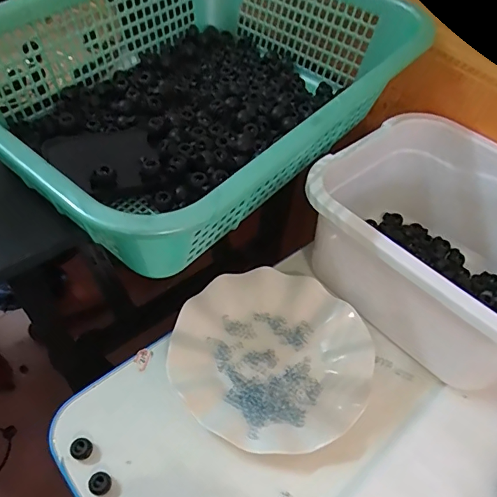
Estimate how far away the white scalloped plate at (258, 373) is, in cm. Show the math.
Opposite edges: (166, 361), (375, 361)
Real span ≈ 19.8 cm
Span in the image = 375 − 166 = 209 px
Focal length ≈ 440 px
Depth = focal length × real span / span in the image = 440 × 19.8 / 209 = 41.7 cm
